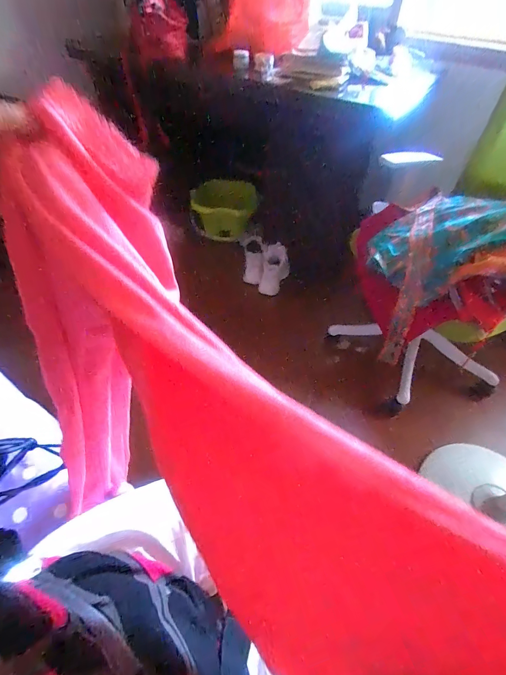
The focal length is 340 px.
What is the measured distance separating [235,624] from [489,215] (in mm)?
967

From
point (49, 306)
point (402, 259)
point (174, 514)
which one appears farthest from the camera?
point (402, 259)

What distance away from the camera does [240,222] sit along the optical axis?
1.660 m

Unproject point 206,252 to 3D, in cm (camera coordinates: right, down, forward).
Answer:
(-23.1, -42.2, 168.5)

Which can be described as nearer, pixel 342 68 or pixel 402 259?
pixel 402 259

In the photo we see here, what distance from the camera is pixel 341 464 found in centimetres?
18.7

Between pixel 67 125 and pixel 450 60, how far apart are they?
1569 millimetres

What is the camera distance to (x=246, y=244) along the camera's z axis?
160.8cm

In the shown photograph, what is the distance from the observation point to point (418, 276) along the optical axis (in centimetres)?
88.3

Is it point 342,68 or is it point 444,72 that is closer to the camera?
point 342,68

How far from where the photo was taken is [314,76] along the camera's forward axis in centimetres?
115.9

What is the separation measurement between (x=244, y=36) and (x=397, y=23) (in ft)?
2.082

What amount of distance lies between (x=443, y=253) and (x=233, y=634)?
2.867ft

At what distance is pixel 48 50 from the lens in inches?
8.19

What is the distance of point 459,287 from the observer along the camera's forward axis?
829 mm

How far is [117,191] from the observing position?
0.916 ft

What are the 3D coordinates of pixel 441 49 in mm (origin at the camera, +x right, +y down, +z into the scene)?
(677, -1036, 1230)

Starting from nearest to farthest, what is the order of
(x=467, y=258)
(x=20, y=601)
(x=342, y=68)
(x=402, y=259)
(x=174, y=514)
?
(x=20, y=601) < (x=174, y=514) < (x=467, y=258) < (x=402, y=259) < (x=342, y=68)

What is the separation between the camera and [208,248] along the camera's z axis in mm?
1702

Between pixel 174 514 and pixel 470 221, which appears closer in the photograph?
pixel 174 514

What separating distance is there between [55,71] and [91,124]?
0.043m

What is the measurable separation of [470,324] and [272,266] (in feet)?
2.875

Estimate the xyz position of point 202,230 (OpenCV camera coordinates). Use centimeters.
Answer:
(-25.4, -53.4, 171.0)
